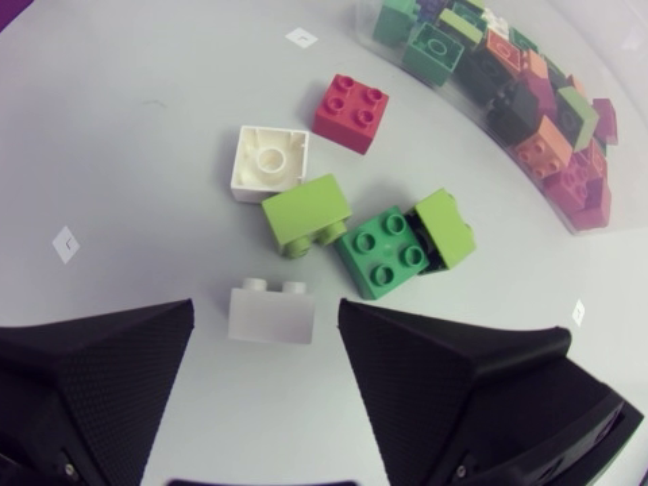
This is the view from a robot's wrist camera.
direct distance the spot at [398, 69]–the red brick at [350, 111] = 7.1 centimetres.
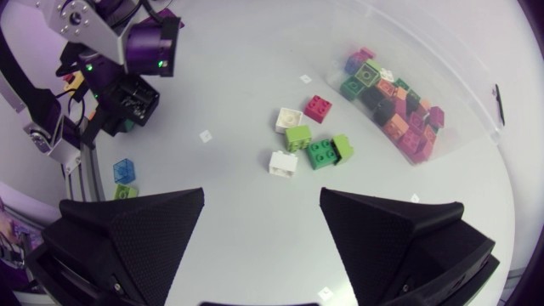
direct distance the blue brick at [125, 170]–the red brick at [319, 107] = 31.4 centimetres.
